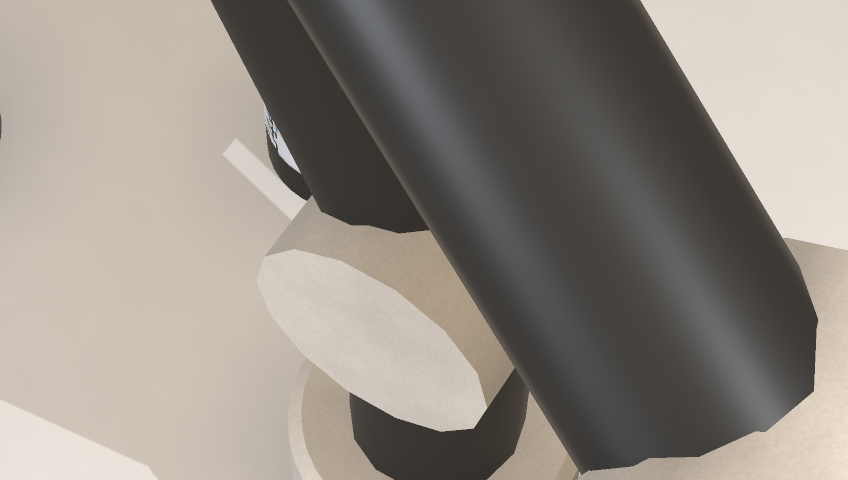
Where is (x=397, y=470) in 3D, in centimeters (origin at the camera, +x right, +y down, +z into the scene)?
(-0.7, 6.5, 59.9)

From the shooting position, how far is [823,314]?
358 millimetres

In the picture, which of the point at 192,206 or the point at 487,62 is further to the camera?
the point at 192,206

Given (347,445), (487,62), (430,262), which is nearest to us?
(487,62)

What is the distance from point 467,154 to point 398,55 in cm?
1.9

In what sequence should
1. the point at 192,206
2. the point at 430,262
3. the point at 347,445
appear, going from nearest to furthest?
the point at 430,262, the point at 347,445, the point at 192,206

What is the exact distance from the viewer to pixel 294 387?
0.62m

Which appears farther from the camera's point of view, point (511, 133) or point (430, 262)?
point (430, 262)

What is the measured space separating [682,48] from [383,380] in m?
0.24

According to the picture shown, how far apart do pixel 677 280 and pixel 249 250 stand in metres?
0.35

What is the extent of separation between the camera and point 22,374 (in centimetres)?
66.0

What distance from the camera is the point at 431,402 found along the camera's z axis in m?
0.52

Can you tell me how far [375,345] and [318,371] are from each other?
0.11m

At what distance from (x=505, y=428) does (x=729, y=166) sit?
24.1 cm

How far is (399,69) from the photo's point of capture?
0.34 m

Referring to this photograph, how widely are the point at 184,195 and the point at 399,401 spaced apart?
0.604 ft

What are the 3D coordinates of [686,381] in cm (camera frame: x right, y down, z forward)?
(4.2, 2.3, 34.6)

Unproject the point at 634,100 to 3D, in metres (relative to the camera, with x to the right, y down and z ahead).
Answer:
(0.034, -0.022, 0.344)

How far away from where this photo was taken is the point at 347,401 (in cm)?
61.8

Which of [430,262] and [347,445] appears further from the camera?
[347,445]

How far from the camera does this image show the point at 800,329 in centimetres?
35.4

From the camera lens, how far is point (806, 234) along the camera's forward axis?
2.269ft

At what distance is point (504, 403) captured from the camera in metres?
0.57
